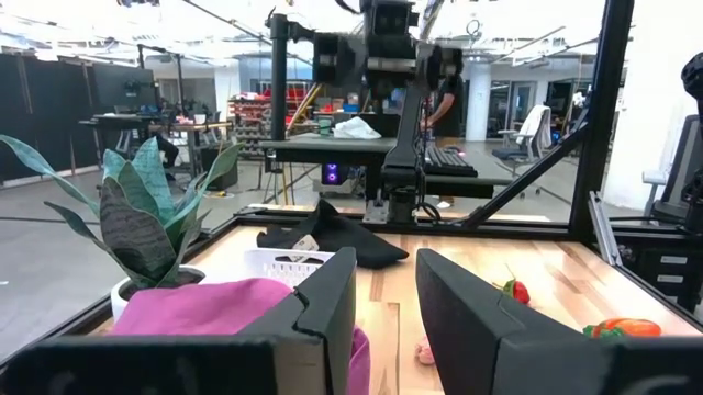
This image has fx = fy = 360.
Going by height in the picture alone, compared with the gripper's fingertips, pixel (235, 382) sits lower.
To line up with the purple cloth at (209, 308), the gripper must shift left.
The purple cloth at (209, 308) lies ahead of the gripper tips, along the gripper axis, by 177 millimetres.
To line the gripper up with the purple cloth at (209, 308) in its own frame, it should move 145 millimetres left and 150 millimetres down.
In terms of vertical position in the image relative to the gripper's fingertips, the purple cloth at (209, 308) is further down.
